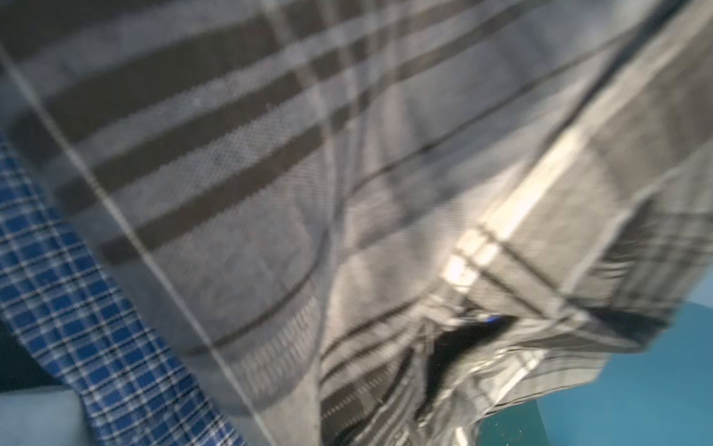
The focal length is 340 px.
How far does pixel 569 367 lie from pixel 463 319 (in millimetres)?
71

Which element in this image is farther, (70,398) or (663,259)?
(663,259)

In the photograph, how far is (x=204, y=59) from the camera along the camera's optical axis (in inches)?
2.20

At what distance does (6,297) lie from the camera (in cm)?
7.7

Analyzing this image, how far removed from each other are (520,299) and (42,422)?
0.145 m

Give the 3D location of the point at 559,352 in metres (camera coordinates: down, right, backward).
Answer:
(0.053, 0.087, -0.149)

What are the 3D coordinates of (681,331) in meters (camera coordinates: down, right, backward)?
(0.100, 0.315, -0.345)

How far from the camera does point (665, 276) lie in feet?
0.435

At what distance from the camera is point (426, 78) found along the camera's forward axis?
0.085 meters

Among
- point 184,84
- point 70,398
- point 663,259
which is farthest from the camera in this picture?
point 663,259

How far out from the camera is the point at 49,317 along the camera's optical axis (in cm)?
8.3

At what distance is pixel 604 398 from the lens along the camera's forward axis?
40.6 centimetres

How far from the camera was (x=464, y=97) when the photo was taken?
8.8 centimetres

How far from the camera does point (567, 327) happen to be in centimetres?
13.5

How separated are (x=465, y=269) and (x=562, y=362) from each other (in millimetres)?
82

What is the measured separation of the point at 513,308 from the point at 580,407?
1.371 feet

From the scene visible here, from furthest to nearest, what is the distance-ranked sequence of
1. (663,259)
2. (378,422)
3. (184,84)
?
(663,259)
(378,422)
(184,84)

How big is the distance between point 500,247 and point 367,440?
0.236 feet

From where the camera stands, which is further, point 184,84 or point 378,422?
point 378,422

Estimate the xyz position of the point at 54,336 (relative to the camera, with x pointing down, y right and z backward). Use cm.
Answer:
(2.8, -8.0, -8.2)

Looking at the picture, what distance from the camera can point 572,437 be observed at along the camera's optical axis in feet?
1.459

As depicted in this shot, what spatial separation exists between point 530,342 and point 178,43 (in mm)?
146
